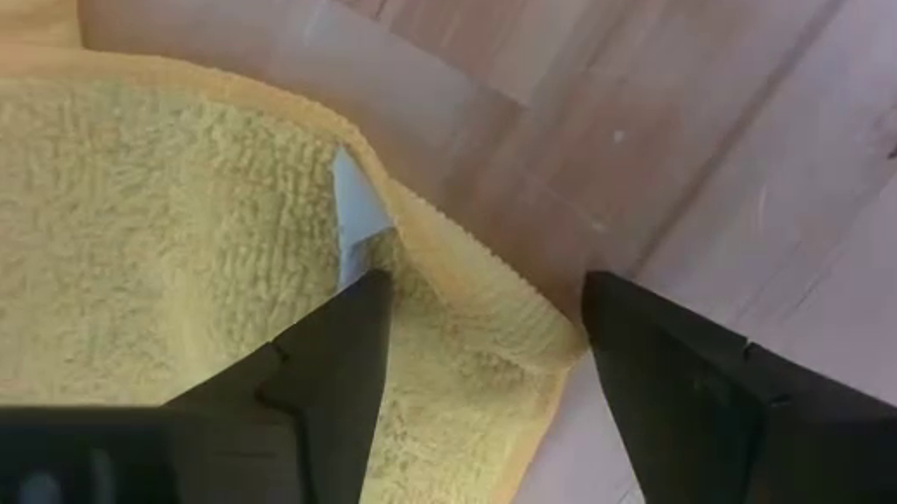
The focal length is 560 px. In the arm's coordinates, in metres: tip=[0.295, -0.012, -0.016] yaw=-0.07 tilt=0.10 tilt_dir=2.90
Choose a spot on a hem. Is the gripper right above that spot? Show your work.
Hem: at (530, 312)
Going straight down, the gripper lands at: (490, 291)
Offset right in the image ~ 0.007 m
Offset up in the image ~ 0.000 m
Image right, in the arm's axes = (cos(yaw), sin(yaw)) = (cos(-0.07), sin(-0.07)) = (0.998, -0.070)
Image up, in the arm's axes = (-sin(yaw), cos(yaw)) = (0.070, 0.998)
Move = offset right * image right + offset up * image up = 0.007 * (0.998, -0.070) + 0.000 * (0.070, 0.998) = (0.007, 0.000) m
Target = tip + move = (0.295, -0.012) + (0.007, 0.000) = (0.302, -0.012) m
Distance to move = sqrt(0.007**2 + 0.000**2) = 0.007 m
Lined up (within 0.02 m)? 0.007 < 0.02, so yes
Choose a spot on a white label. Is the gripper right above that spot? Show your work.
White label: at (355, 210)
Going straight down, the gripper lands at: (490, 291)
Offset right in the image ~ -0.023 m
Offset up in the image ~ 0.019 m
Image right, in the arm's axes = (cos(yaw), sin(yaw)) = (cos(-0.07), sin(-0.07)) = (0.998, -0.070)
Image up, in the arm's axes = (-sin(yaw), cos(yaw)) = (0.070, 0.998)
Move = offset right * image right + offset up * image up = -0.023 * (0.998, -0.070) + 0.019 * (0.070, 0.998) = (-0.022, 0.021) m
Target = tip + move = (0.295, -0.012) + (-0.022, 0.021) = (0.273, 0.009) m
Distance to move = sqrt((-0.022)**2 + 0.021**2) = 0.030 m
Lined up (within 0.02 m)? 0.030 >= 0.02, so no
